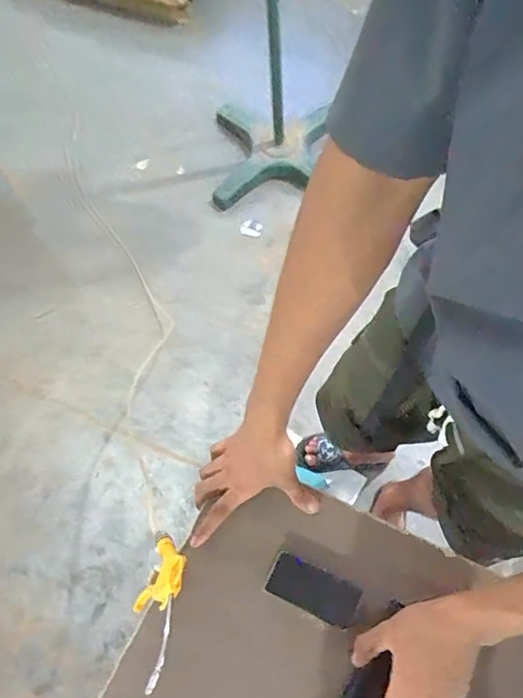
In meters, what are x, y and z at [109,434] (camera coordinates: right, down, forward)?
(-0.461, 0.269, 1.548)

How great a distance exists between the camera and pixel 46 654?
1196mm

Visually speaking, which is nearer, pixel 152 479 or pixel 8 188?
pixel 152 479

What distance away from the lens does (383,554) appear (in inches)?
22.74

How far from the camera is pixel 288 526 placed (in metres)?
0.608

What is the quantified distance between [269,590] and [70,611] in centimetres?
90.5

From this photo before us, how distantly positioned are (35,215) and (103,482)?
3.455ft

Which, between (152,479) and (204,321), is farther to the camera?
(204,321)

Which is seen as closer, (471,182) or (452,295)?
(471,182)

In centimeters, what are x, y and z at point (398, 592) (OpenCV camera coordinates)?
(16.1, 28.6, 54.5)

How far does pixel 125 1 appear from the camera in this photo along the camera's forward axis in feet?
7.043

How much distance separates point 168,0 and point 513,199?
8.190 feet

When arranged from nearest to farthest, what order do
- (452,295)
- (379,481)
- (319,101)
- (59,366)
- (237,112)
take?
(452,295)
(379,481)
(59,366)
(237,112)
(319,101)

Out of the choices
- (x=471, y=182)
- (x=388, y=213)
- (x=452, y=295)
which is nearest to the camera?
(x=471, y=182)

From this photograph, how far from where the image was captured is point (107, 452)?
4.843 feet

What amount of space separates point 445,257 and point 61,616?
1.300 m

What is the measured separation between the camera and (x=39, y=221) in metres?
1.956

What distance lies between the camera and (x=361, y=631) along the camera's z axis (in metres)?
0.527

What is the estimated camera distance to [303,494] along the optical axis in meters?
0.594

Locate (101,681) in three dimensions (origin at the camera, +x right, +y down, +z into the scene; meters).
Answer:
(-0.403, 0.837, 1.201)

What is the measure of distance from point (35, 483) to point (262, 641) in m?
1.065

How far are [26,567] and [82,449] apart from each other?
0.358 meters

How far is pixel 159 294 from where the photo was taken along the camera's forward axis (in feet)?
6.083
